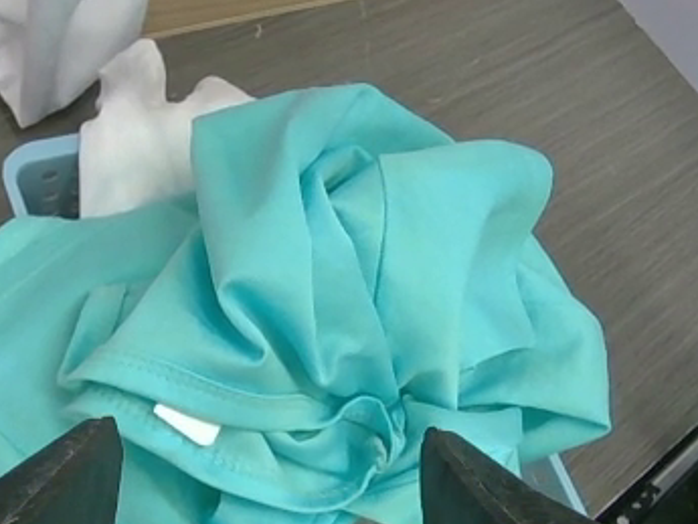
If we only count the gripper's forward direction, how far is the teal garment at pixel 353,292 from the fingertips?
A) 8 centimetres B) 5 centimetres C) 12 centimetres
C

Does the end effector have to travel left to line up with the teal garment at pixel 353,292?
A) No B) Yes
A

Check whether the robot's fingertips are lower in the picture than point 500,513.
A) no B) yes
A

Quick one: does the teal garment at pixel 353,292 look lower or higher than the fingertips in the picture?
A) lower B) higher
B

